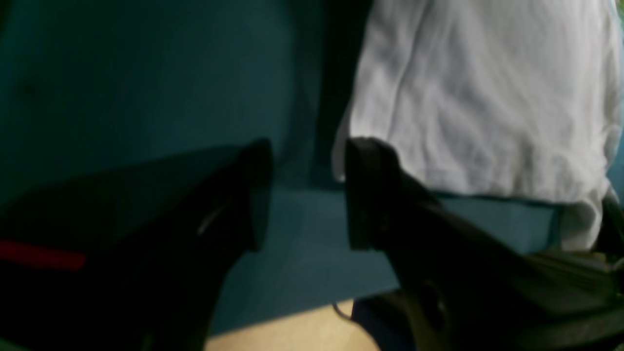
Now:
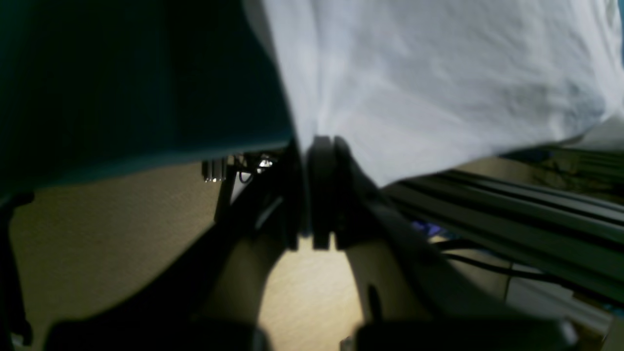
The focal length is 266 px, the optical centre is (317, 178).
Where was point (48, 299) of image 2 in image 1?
out of view
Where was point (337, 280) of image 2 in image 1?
out of view
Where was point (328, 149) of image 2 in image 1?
on the gripper
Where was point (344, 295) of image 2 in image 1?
out of view
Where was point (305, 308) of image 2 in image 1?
out of view
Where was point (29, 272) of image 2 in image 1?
out of view
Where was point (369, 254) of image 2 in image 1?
on the gripper
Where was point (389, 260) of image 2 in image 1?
on the gripper
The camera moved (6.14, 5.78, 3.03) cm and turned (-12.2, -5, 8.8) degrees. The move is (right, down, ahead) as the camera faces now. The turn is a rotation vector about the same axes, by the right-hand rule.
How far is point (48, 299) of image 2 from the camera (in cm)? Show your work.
In image 1: out of view, so can't triangulate
Depth by eye ≈ 71.3 cm
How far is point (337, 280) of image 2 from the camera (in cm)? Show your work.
In image 1: out of view, so can't triangulate
Depth by eye ≈ 128.6 cm
